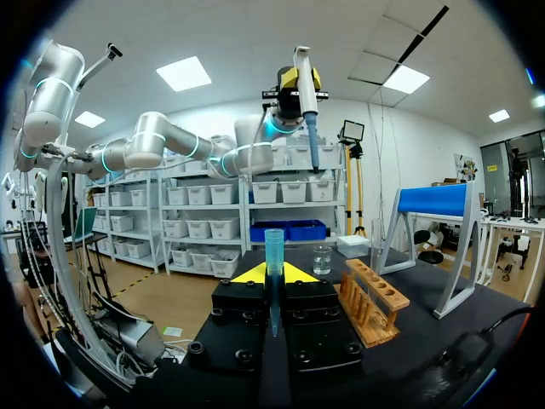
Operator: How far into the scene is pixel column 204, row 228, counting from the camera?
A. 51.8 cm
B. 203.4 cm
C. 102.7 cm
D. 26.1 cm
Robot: B
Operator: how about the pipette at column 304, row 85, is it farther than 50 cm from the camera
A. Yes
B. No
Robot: B
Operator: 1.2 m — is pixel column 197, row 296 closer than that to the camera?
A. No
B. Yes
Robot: A
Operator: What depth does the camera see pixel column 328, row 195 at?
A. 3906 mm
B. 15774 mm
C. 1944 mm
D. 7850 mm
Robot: C
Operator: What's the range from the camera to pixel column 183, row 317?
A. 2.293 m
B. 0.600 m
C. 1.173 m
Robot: C
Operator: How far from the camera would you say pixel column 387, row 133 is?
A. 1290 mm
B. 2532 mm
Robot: B
